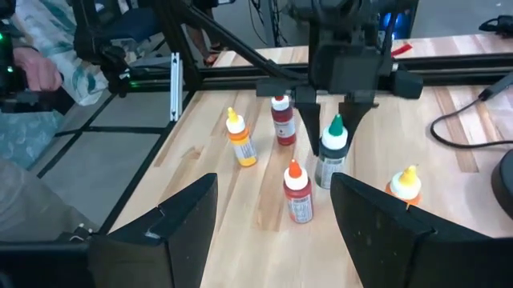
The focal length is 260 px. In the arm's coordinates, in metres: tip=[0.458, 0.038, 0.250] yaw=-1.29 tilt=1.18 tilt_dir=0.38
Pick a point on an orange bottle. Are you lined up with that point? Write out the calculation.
Orange bottle: at (403, 186)
Spot straight below the gripper: below the picture
Error right in the picture: about 0.107 m
Error up in the picture: about 0.096 m
Picture right, in the arm's axes = (cos(yaw), sin(yaw)) = (cos(-1.29), sin(-1.29)) = (0.277, -0.961)
Picture up, in the arm's axes = (-sin(yaw), cos(yaw)) = (0.961, 0.277)
Move = error right * picture right + error up * picture up = 0.107 * (0.277, -0.961) + 0.096 * (0.961, 0.277) = (0.122, -0.076) m
Goal = tip + move = (0.458, 0.038) + (0.122, -0.076) = (0.580, -0.038) m
Length of the move = sqrt(0.122^2 + (-0.076)^2) = 0.144 m
Lined up (within 0.02 m)? 0.144 >= 0.02, so no
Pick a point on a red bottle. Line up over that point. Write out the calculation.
Red bottle: at (282, 112)
Spot straight below the gripper: below the picture
Error right in the picture: about -0.009 m
Error up in the picture: about 0.271 m
Picture right, in the arm's axes = (cos(yaw), sin(yaw)) = (cos(-1.29), sin(-1.29)) = (0.277, -0.961)
Picture up, in the arm's axes = (-sin(yaw), cos(yaw)) = (0.961, 0.277)
Move = error right * picture right + error up * picture up = -0.009 * (0.277, -0.961) + 0.271 * (0.961, 0.277) = (0.258, 0.084) m
Goal = tip + move = (0.458, 0.038) + (0.258, 0.084) = (0.716, 0.122) m
Length of the move = sqrt(0.258^2 + 0.084^2) = 0.271 m
Lined up to begin with (within 0.02 m)? 0.271 >= 0.02, so no
